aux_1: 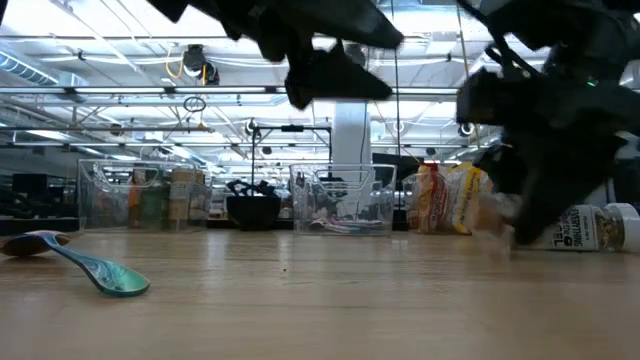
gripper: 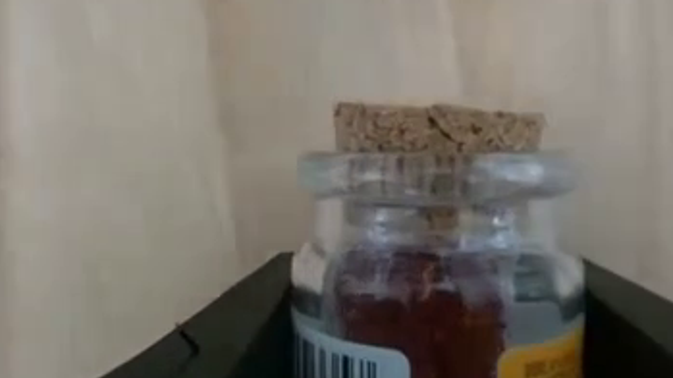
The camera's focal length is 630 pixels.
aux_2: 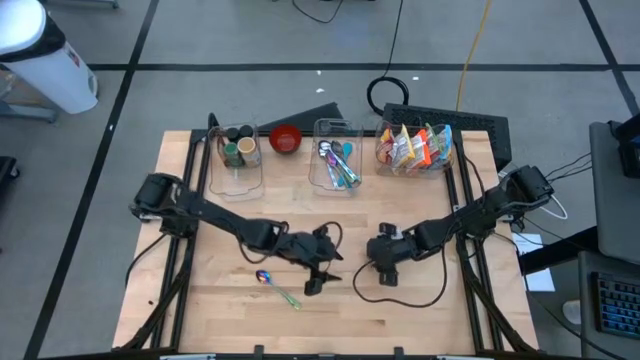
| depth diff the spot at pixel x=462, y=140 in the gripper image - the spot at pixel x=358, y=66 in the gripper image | -2 in |
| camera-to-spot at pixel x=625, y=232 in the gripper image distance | 5 in |
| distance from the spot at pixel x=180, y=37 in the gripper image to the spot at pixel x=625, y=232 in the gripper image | 4 in |
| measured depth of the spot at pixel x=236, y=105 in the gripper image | 5 in |
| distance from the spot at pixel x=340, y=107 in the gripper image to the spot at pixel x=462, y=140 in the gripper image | 2 in |
